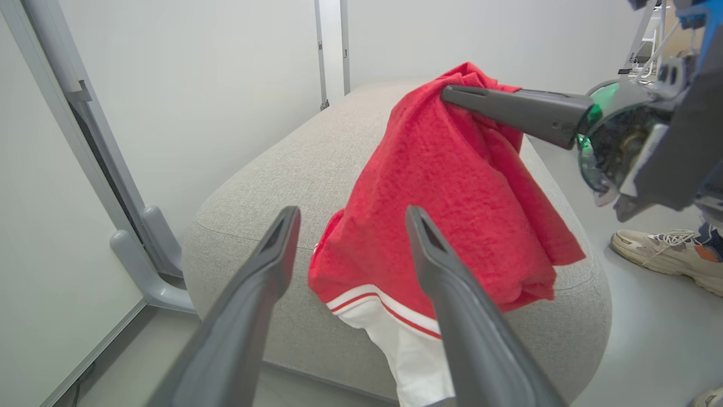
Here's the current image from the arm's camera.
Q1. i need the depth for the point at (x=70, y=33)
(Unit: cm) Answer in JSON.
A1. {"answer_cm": 41}

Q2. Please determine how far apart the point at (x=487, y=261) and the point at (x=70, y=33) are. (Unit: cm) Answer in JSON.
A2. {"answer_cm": 65}

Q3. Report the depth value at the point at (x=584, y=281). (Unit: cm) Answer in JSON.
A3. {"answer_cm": 27}

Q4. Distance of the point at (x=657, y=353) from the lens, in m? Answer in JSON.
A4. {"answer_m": 0.50}

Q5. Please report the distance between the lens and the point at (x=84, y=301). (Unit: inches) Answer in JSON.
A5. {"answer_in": 18}

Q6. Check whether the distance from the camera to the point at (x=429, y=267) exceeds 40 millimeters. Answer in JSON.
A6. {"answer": true}

